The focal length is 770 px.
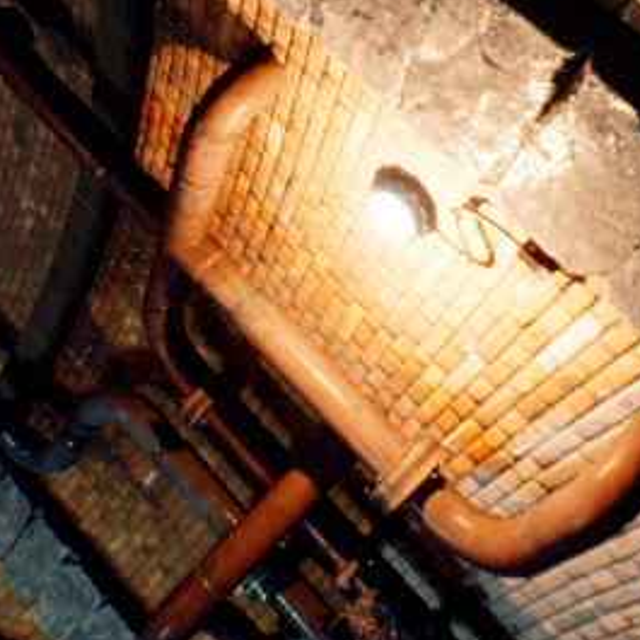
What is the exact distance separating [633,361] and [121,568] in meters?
4.53

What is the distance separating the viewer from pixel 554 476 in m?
3.32

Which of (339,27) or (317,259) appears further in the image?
(317,259)

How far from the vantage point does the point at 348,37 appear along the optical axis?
221cm

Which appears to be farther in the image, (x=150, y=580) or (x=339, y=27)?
(x=150, y=580)

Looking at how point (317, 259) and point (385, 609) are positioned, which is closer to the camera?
point (317, 259)

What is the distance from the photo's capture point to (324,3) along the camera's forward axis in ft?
7.16

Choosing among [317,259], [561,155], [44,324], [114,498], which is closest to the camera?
[561,155]

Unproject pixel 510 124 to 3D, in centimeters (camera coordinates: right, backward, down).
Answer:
(50, -193, -52)

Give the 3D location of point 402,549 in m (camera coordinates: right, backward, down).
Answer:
(0.46, -4.42, 1.19)

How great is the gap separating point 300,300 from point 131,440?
87.7 inches

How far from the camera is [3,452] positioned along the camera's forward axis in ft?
20.2

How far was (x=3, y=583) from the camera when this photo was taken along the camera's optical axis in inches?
260

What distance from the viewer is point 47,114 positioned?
12.5ft

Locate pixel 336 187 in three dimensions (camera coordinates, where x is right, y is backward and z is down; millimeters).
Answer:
(76, -3202, -576)

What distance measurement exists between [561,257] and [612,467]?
85 cm

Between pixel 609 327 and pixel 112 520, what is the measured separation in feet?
14.5

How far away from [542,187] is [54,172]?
3.75 m

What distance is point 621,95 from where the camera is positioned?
5.26 feet

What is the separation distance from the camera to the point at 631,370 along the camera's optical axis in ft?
8.56

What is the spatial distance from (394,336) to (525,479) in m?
0.83

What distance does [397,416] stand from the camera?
12.8 feet

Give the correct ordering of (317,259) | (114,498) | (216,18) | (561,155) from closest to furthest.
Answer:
(561,155) < (216,18) < (317,259) < (114,498)
